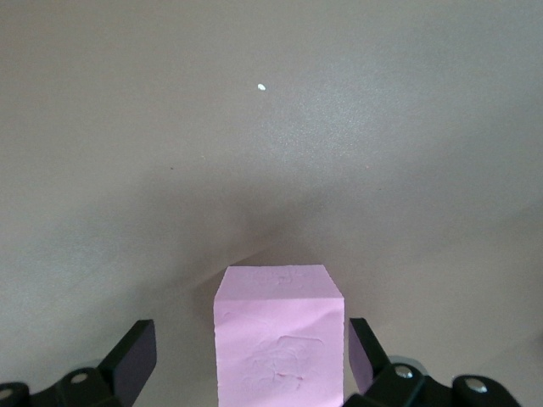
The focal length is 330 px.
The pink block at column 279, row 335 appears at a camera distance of 15.8 cm.
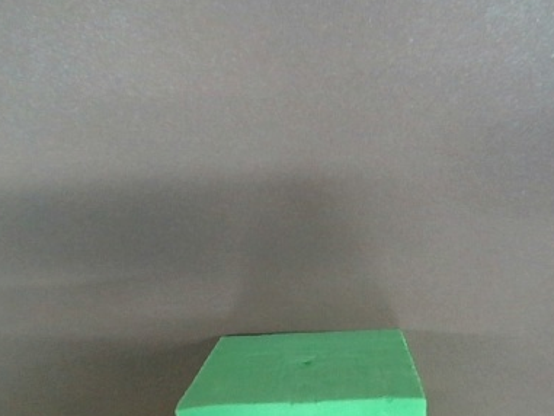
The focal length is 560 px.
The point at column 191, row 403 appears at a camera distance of 13.7 cm.
